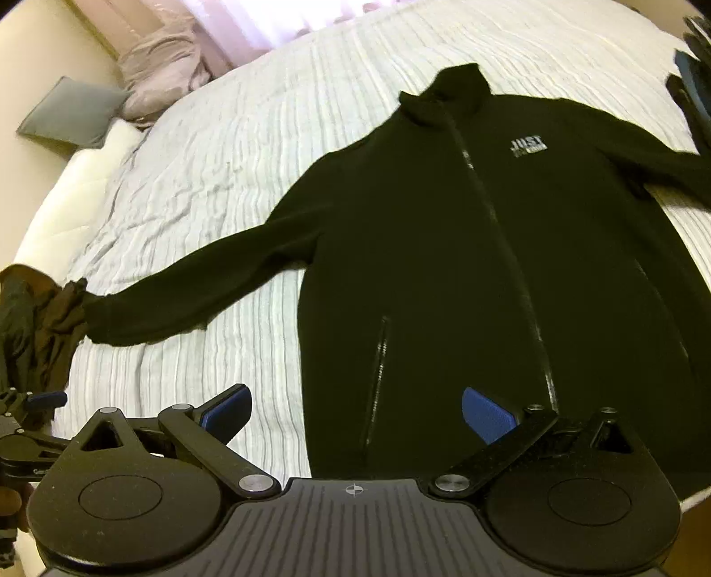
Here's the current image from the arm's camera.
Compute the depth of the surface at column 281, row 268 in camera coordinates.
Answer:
17.9 inches
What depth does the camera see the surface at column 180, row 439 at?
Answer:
2.7 inches
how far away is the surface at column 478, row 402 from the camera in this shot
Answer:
4.2 inches
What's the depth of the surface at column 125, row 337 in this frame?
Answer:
18.7 inches
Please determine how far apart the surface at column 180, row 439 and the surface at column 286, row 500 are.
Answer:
1.4 inches
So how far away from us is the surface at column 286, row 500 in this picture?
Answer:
2.0 inches
